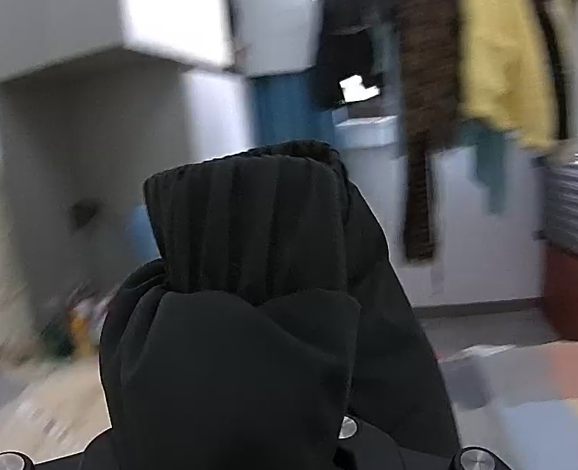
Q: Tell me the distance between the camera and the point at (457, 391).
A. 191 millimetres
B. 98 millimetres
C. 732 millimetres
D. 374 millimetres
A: C. 732 millimetres
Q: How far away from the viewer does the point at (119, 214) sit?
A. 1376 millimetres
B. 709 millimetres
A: A. 1376 millimetres
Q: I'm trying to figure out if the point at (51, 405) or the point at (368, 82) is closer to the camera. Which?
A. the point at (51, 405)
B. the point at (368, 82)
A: A. the point at (51, 405)
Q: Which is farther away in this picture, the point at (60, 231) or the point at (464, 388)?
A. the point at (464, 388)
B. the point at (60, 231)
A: B. the point at (60, 231)
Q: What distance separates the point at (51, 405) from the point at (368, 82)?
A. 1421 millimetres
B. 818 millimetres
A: A. 1421 millimetres
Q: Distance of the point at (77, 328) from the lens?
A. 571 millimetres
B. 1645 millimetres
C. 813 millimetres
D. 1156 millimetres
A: D. 1156 millimetres
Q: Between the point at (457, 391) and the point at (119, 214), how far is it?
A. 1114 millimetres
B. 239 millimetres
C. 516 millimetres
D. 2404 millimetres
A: A. 1114 millimetres
